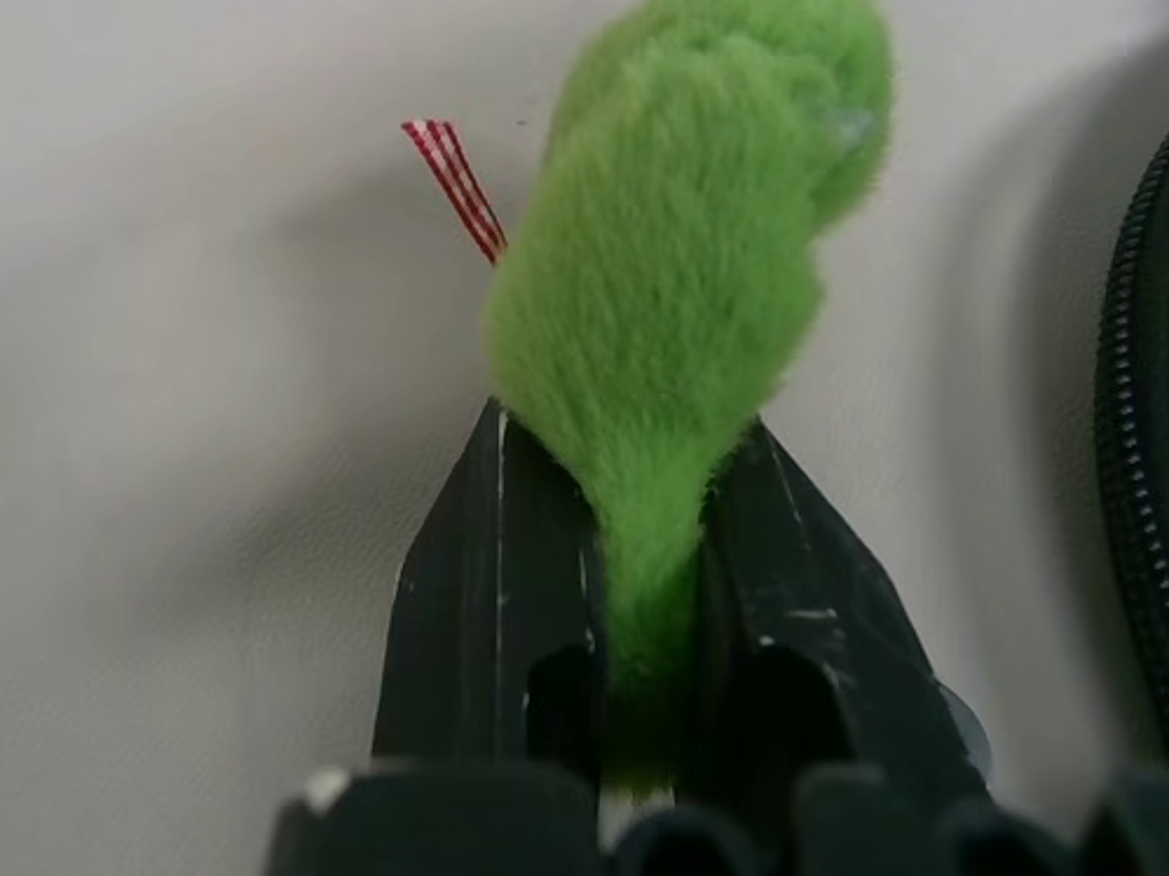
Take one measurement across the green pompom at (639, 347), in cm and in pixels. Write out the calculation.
True size ≈ 2.2 cm
Edges: (493, 298), (770, 391)
Size in pixels = √((770 − 493)² + (391 − 298)²) = 292 px
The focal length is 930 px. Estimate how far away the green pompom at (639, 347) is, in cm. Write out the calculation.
Distance from the camera = focal length × true size ÷ size in pixels = 930 × 2.2 ÷ 292 = 7.0 cm
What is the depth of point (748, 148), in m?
0.06
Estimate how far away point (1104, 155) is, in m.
0.13
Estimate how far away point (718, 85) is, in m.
0.06
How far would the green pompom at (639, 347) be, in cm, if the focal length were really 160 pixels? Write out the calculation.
Distance from the camera = focal length × true size ÷ size in pixels = 160 × 2.2 ÷ 292 = 1.2 cm
